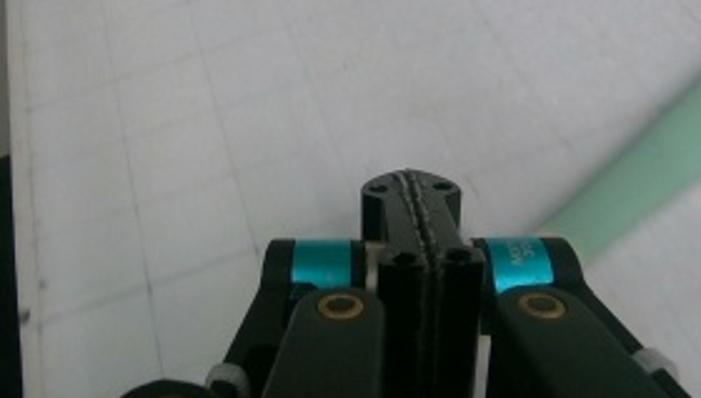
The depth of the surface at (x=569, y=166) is 11.8 cm.
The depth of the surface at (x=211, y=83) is 13.7 cm.
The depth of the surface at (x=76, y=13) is 15.4 cm.
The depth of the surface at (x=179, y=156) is 12.8 cm.
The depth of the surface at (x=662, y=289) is 10.4 cm.
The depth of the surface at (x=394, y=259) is 7.6 cm.
